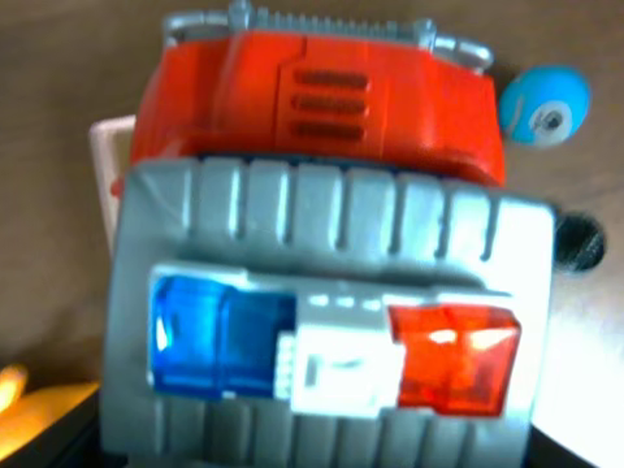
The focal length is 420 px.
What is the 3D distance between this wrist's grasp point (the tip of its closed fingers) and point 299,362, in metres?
0.045

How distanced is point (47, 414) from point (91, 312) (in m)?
0.079

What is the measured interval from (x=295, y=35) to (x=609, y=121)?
0.401m

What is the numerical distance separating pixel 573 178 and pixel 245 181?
1.276ft

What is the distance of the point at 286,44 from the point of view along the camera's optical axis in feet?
0.222

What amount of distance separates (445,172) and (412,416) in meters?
0.037

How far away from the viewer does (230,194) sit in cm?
5.7

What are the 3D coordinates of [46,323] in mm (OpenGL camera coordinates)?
(-213, -71, -325)

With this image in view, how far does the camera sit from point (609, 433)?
0.368 meters

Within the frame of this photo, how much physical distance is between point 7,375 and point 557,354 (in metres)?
0.429

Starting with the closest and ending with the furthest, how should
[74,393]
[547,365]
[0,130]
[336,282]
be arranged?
[336,282] → [74,393] → [0,130] → [547,365]

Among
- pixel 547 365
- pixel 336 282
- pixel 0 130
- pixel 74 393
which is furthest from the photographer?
pixel 547 365

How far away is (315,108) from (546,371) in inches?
15.03

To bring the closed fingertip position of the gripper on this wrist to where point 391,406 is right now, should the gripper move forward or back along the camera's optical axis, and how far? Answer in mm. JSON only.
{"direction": "back", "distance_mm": 38}

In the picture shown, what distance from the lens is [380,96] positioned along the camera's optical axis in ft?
0.221

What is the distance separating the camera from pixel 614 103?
37.1cm

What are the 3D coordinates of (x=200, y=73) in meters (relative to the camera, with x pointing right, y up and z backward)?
(-0.019, 0.027, -0.071)

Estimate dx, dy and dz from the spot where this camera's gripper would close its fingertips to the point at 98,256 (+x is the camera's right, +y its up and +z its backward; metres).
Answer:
(-0.166, 0.016, -0.235)

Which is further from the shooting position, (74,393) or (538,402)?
(538,402)

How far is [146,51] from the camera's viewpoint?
335 millimetres

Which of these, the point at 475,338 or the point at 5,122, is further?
the point at 5,122

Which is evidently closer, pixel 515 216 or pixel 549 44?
pixel 515 216

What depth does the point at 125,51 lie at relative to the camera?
1.093 ft

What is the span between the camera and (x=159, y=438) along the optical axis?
5.8cm

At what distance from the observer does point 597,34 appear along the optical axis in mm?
370

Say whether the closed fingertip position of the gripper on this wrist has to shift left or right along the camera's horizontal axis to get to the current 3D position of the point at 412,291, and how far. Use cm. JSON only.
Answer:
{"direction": "right", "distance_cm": 1.9}

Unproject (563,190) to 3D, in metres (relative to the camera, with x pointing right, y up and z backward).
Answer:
(0.213, 0.037, -0.366)
